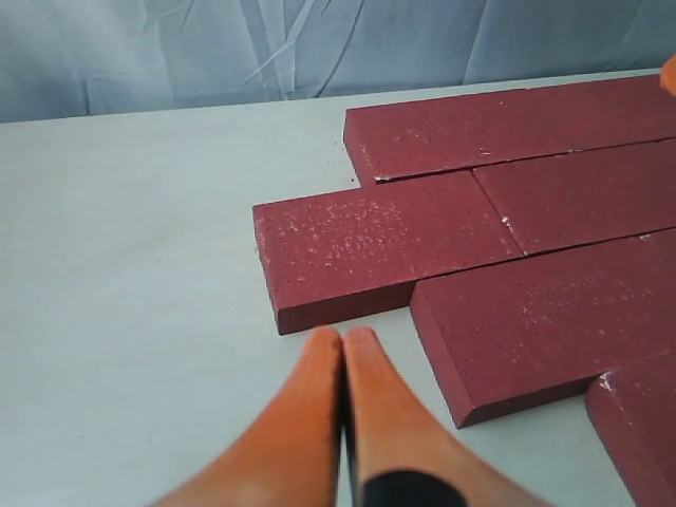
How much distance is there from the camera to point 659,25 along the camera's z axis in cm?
79.3

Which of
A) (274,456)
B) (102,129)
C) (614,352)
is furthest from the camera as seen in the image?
(102,129)

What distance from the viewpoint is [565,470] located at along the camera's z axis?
1.391 feet

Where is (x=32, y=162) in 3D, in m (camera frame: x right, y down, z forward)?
(-0.339, -0.076, 0.588)

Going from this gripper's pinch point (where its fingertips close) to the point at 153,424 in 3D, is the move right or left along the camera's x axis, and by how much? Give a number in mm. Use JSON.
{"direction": "left", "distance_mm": 149}

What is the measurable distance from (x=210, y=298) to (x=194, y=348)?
0.052 meters

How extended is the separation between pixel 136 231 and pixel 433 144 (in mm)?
334

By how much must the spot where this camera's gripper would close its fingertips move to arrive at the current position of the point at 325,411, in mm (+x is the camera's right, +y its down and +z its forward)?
(-3, -4, -38)

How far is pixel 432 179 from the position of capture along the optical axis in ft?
1.809

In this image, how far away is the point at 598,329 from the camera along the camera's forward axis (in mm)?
452

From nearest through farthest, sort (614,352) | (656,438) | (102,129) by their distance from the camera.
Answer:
(656,438) → (614,352) → (102,129)

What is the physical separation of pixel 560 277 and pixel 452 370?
143 mm

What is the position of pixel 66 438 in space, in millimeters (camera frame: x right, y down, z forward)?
(-211, 163, 411)

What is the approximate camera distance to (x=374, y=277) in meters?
0.469

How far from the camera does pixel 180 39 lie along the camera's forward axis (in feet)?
2.105

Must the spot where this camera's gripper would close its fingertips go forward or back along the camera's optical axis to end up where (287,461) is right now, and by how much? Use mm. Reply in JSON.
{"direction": "back", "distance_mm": 52}

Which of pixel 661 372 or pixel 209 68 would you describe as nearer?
pixel 661 372

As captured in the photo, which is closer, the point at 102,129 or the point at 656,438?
the point at 656,438

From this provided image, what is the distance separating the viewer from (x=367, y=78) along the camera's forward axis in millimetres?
749

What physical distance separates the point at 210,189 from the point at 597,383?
1.384ft

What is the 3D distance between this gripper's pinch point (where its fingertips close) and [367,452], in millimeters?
49

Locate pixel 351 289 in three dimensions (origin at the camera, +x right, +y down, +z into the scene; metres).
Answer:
(0.014, 0.053, 0.459)

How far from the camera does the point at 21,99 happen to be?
66.4 centimetres

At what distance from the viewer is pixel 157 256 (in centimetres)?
52.3

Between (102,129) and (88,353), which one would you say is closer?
(88,353)

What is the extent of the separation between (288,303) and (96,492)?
0.651ft

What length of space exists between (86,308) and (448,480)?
1.595ft
